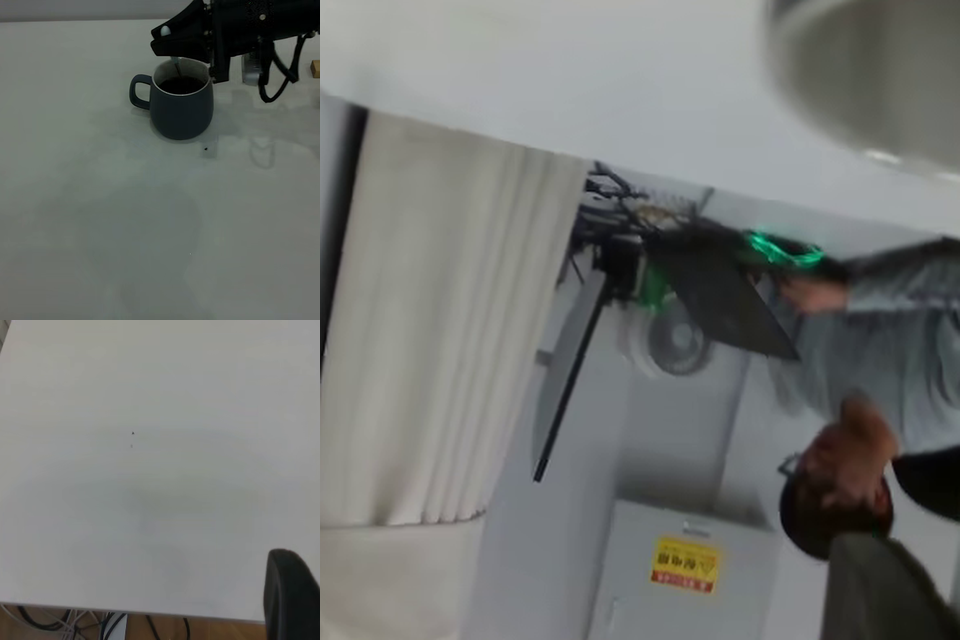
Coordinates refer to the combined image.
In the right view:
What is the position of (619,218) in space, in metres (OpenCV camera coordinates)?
(-0.037, -0.186, 1.813)

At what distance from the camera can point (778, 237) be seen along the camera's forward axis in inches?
65.28

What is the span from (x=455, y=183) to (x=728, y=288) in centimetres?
111.6

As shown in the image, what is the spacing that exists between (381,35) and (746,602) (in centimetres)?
314.9

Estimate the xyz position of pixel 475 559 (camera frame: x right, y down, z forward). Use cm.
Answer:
(-15.1, 22.0, 89.4)

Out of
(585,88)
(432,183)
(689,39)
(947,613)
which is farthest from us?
(432,183)

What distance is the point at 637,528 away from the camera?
11.179 ft

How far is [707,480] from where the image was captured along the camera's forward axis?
11.211 feet

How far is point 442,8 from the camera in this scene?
1.409ft

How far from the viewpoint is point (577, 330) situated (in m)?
1.769

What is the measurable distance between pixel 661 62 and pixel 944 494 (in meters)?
2.084

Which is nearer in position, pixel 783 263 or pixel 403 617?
pixel 403 617

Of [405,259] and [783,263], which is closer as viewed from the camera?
[405,259]

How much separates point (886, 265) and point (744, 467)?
72.62 inches

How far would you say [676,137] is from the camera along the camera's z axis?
1.960ft

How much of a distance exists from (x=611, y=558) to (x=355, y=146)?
2802 mm

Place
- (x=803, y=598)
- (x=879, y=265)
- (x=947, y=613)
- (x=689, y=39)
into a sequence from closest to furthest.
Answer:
(x=947, y=613) → (x=689, y=39) → (x=879, y=265) → (x=803, y=598)

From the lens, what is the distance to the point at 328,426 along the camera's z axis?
2.601 feet

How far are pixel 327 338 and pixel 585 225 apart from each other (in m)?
1.238

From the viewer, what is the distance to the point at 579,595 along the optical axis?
3450 mm

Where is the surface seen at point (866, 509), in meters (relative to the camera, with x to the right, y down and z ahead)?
(0.399, 0.336, 1.795)

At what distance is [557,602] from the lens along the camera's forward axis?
3454 millimetres

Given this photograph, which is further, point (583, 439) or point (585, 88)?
point (583, 439)
